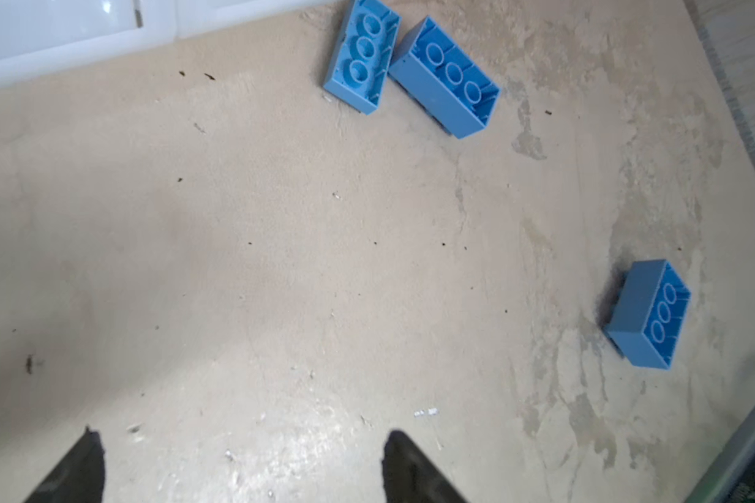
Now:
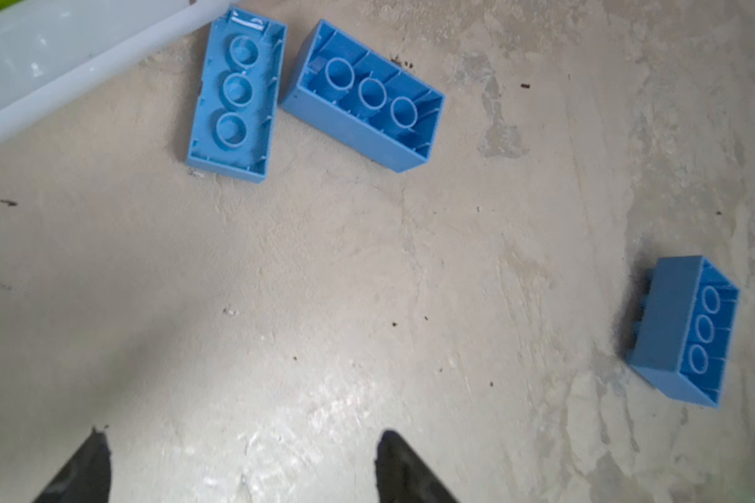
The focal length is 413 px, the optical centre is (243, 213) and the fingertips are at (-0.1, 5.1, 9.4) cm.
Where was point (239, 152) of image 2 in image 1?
[360, 88]
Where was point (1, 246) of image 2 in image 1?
[202, 102]
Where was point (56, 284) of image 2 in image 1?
[231, 138]
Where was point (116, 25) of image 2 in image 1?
out of view
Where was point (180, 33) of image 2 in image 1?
out of view
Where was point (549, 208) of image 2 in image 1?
[557, 202]
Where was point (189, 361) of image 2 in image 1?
[307, 220]
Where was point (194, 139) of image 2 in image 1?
[337, 69]
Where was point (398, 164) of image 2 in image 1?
[461, 130]
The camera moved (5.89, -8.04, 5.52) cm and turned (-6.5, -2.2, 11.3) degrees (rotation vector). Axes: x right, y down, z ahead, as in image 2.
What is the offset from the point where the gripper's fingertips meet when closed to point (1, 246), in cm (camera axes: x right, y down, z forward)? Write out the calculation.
Match in image 1: (202, 102)
Lens distortion: small
Corrected for the turn = (202, 102) rotated by (6.5, 2.2, -11.3) degrees = (190, 60)
Disparity in x = 190 - 1 = 189 px
Pixels from centre = 190 - 243 = -53 px
Depth = (focal length * move right - pixels from centre * move ahead) / disparity = (413 * 5.89 - (-53) * 5.52) / 189 = (2432.57 - (-292.56)) / 189 = 2725.13 / 189 = 14.4 cm
Right of the camera = (x - centre x) * depth / focal length = (1 - 243) * 14.4 / 413 = -8.4 cm
Down from the camera = (y - centre y) * depth / focal length = (246 - 213) * 14.4 / 413 = 1.2 cm
Offset = (right, down, depth) - fingertips = (-8.4, 1.2, 14.4) - (-0.1, 5.1, 9.4) = (-8.3, -3.9, 5.0) cm
Between the fingers? no
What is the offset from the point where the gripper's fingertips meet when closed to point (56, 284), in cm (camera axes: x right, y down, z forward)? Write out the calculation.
Match in image 1: (231, 138)
Lens distortion: small
Corrected for the turn = (231, 138) rotated by (6.5, 2.2, -11.3) degrees = (227, 91)
Disparity in y = 91 - 284 = -193 px
Pixels from centre = 91 - 213 = -122 px
Depth = (focal length * move down - pixels from centre * move ahead) / disparity = (413 * (-8.04) - (-122) * 5.52) / (-193) = (-3320.52 - (-673.44)) / (-193) = -2647.08 / (-193) = 13.7 cm
Right of the camera ~ -6.2 cm
Down from the camera ~ 2.2 cm
Offset = (right, down, depth) - fingertips = (-6.2, 2.2, 13.7) - (-0.1, 5.1, 9.4) = (-6.1, -2.9, 4.3) cm
Between the fingers? no
